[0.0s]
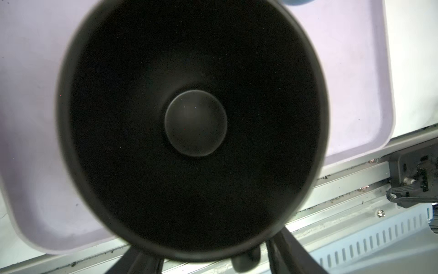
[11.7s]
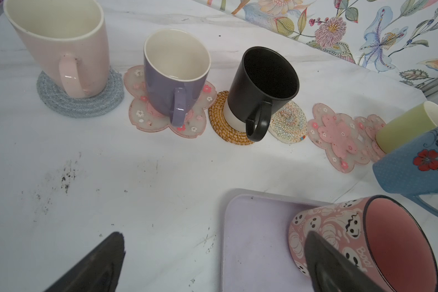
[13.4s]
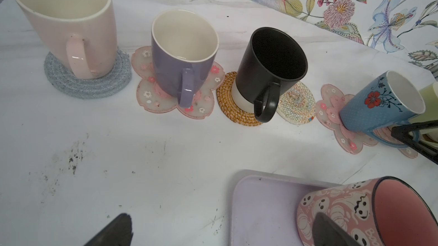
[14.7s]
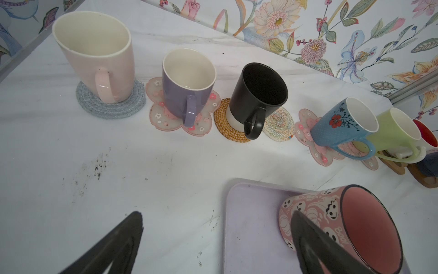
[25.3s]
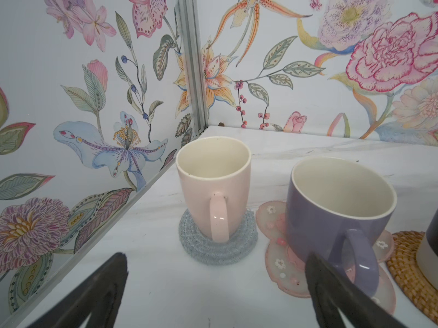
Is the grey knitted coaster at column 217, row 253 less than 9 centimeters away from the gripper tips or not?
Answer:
no
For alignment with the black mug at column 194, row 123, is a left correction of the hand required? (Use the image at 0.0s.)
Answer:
yes
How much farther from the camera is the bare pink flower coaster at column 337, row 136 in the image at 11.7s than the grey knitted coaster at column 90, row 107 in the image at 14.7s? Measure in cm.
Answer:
15.0
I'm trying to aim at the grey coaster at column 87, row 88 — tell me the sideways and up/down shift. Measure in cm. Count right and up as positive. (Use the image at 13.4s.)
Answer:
-18.1, 0.6
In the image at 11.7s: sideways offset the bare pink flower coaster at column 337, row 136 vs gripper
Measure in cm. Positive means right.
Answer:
27.0
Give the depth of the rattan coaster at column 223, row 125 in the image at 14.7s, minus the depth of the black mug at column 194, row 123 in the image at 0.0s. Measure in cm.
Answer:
18.4
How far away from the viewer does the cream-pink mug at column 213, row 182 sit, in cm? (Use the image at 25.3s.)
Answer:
16.5
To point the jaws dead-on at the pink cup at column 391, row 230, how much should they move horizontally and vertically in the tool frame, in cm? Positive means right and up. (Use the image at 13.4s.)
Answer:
19.9, -12.0
